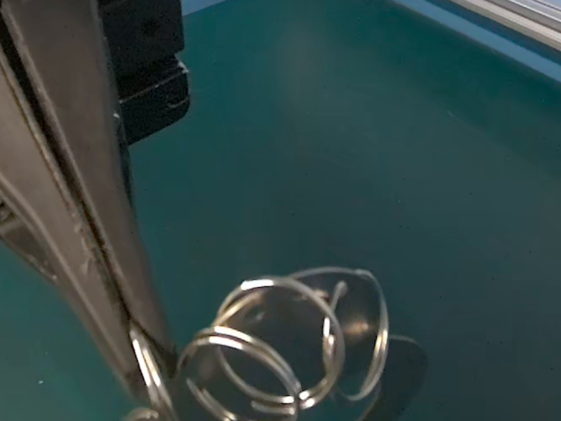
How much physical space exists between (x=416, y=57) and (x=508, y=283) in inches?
12.87

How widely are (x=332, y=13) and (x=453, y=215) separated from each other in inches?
15.44

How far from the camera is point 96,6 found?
118mm

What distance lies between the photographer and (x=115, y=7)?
0.132m

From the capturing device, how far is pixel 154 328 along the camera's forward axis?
112 millimetres

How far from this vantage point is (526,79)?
0.704 meters

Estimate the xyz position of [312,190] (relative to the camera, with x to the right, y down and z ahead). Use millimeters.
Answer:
(27, -22, 577)

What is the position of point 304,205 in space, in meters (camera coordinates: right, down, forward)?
(0.019, -0.008, 0.563)

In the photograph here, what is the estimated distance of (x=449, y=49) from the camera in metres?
0.754

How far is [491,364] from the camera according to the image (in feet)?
1.504

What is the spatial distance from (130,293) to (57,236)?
0.018 m

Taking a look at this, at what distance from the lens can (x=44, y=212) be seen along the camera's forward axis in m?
0.106

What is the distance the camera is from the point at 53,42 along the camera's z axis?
0.112 meters

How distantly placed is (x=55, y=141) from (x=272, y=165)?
49.5 centimetres

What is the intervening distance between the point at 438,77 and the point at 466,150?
0.414ft

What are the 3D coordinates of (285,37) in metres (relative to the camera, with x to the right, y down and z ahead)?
(0.004, -0.227, 0.781)

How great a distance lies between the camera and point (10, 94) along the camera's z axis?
0.109m
